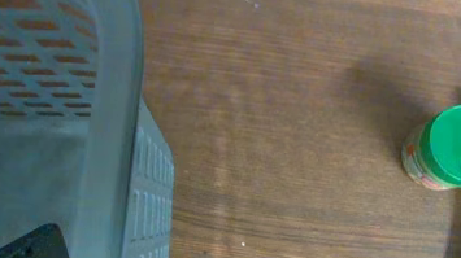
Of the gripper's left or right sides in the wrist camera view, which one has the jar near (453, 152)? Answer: right
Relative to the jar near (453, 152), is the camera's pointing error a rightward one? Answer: no
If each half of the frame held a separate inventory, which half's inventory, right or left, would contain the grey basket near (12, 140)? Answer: left
